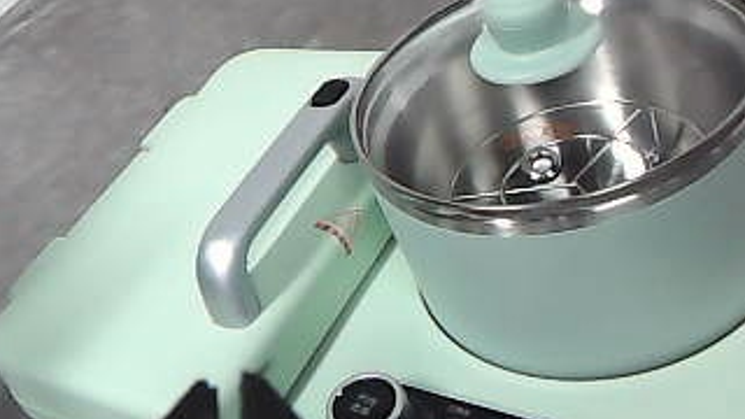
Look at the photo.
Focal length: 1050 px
### Mirror the photo across its vertical centre line. From the lid, which way is the protruding handle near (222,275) now, right or left?
Right.

### If x increases rightward in the image, is the image x of the protruding handle minus the image x of the lid positive or negative?
Negative.

